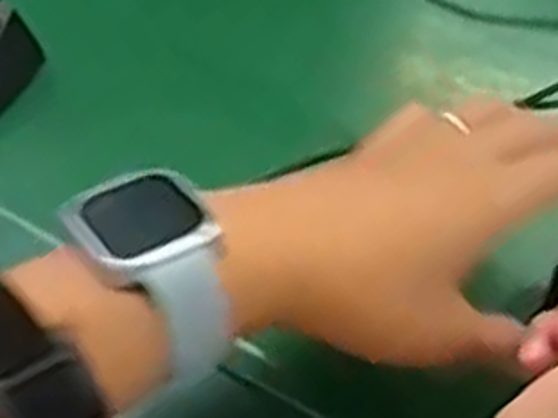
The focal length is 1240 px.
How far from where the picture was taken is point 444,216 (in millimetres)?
438

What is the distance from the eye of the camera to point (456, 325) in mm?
440

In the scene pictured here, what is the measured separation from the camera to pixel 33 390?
0.369 m

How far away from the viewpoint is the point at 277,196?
44.1cm

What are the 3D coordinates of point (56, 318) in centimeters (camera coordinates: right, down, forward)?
(-6.9, 3.4, 37.7)

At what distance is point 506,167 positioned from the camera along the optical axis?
18.02 inches

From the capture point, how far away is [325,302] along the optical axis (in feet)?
1.393

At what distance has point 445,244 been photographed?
17.11 inches

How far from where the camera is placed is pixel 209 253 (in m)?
0.385

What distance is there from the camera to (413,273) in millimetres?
430
